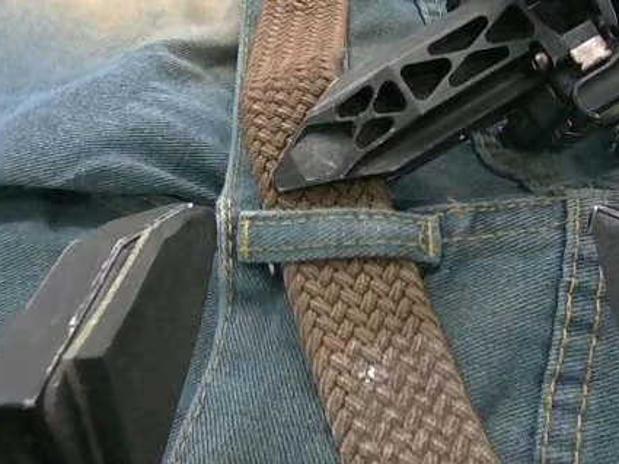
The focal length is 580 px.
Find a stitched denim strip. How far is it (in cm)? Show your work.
Location: (297, 234)
Edges: (238, 235), (440, 237)
Apparent span = √((440 − 238)² + (237 − 235)²) = 202 px
True span ≈ 4.3 cm
Depth = focal length × true span ÷ apparent span = 580 × 4.3 ÷ 202 = 12.3 cm
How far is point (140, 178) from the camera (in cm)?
12.6
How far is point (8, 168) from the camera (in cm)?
12.2
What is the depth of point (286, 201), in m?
0.123
